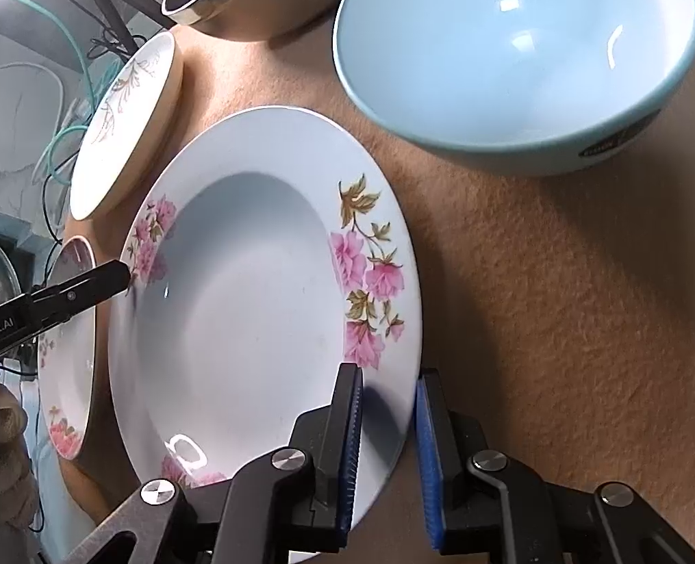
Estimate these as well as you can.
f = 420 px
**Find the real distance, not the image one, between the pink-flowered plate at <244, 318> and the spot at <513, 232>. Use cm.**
12.3 centimeters

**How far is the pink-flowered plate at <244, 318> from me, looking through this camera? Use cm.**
19.0 centimeters

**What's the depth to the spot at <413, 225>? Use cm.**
15.5 centimeters

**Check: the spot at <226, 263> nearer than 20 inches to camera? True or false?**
True

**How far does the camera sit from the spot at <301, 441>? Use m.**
0.094 meters

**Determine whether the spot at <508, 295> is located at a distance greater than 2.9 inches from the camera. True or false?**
True

